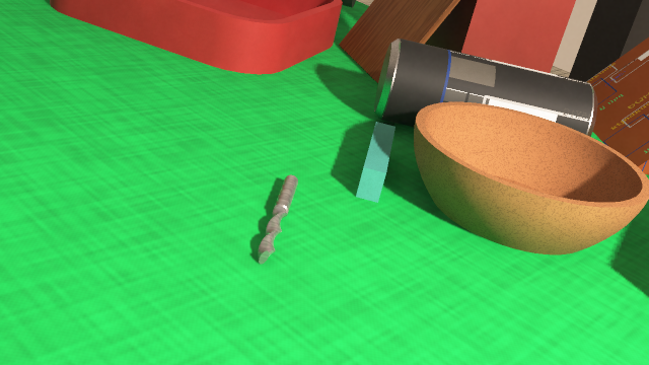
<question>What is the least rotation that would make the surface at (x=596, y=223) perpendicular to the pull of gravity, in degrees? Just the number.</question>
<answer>75</answer>
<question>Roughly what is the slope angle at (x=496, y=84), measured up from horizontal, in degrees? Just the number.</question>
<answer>48</answer>
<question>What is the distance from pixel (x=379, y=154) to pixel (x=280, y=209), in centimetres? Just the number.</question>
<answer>7.7</answer>
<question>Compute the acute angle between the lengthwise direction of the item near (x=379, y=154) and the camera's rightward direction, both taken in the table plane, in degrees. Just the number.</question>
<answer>81</answer>
